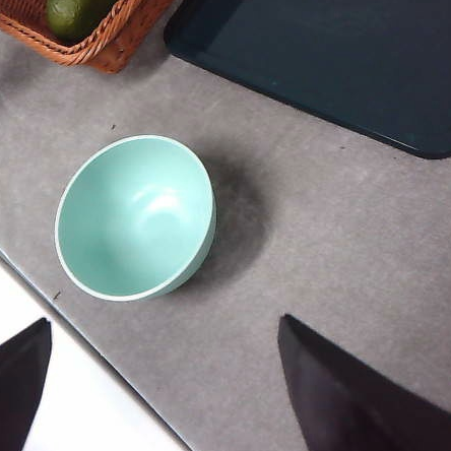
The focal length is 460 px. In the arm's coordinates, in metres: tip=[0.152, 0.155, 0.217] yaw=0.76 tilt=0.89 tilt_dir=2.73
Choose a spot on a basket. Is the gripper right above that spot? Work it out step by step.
Basket: pixel (100, 35)
Where the gripper would land: (296, 389)
Gap right in the picture ≈ -0.112 m
Gap up in the picture ≈ 0.267 m
Picture right, in the arm's axes = (cos(yaw), sin(yaw)) = (cos(0.76), sin(0.76)) = (0.725, 0.689)
Picture up, in the arm's axes = (-sin(yaw), cos(yaw)) = (-0.689, 0.725)
Move = gap right · picture right + gap up · picture up = -0.112 · (0.725, 0.689) + 0.267 · (-0.689, 0.725) = (-0.265, 0.116) m
New position = tip + move = (0.152, 0.155) + (-0.265, 0.116) = (-0.113, 0.271) m
Length of the move = √((-0.265)² + 0.116²) = 0.289 m
Lined up (within 0.02 m)? 0.289 ≥ 0.02, so no
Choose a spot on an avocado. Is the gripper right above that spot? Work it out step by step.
Avocado: pixel (79, 4)
Where the gripper would land: (296, 389)
Gap right in the picture ≈ -0.146 m
Gap up in the picture ≈ 0.329 m
Picture right, in the arm's axes = (cos(yaw), sin(yaw)) = (cos(0.76), sin(0.76)) = (0.725, 0.689)
Picture up, in the arm's axes = (-sin(yaw), cos(yaw)) = (-0.689, 0.725)
Move = gap right · picture right + gap up · picture up = -0.146 · (0.725, 0.689) + 0.329 · (-0.689, 0.725) = (-0.333, 0.138) m
New position = tip + move = (0.152, 0.155) + (-0.333, 0.138) = (-0.181, 0.293) m
Length of the move = √((-0.333)² + 0.138²) = 0.360 m
Lined up (within 0.02 m)? 0.360 ≥ 0.02, so no
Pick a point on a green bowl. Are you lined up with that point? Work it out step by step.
Green bowl: pixel (134, 216)
Where the gripper would land: (296, 389)
Gap right in the picture ≈ -0.109 m
Gap up in the picture ≈ 0.131 m
Picture right, in the arm's axes = (cos(yaw), sin(yaw)) = (cos(0.76), sin(0.76)) = (0.725, 0.689)
Picture up, in the arm's axes = (-sin(yaw), cos(yaw)) = (-0.689, 0.725)
Move = gap right · picture right + gap up · picture up = -0.109 · (0.725, 0.689) + 0.131 · (-0.689, 0.725) = (-0.169, 0.020) m
New position = tip + move = (0.152, 0.155) + (-0.169, 0.020) = (-0.017, 0.175) m
Length of the move = √((-0.169)² + 0.020²) = 0.170 m
Lined up (within 0.02 m)? 0.170 ≥ 0.02, so no
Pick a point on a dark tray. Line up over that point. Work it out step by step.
Dark tray: pixel (337, 49)
Where the gripper would land: (296, 389)
Gap right in the picture ≈ 0.060 m
Gap up in the picture ≈ 0.241 m
Picture right, in the arm's axes = (cos(yaw), sin(yaw)) = (cos(0.76), sin(0.76)) = (0.725, 0.689)
Picture up, in the arm's axes = (-sin(yaw), cos(yaw)) = (-0.689, 0.725)
Move = gap right · picture right + gap up · picture up = 0.060 · (0.725, 0.689) + 0.241 · (-0.689, 0.725) = (-0.123, 0.216) m
New position = tip + move = (0.152, 0.155) + (-0.123, 0.216) = (0.029, 0.371) m
Length of the move = √((-0.123)² + 0.216²) = 0.249 m
Lined up to begin with (within 0.02 m)? 0.249 ≥ 0.02, so no
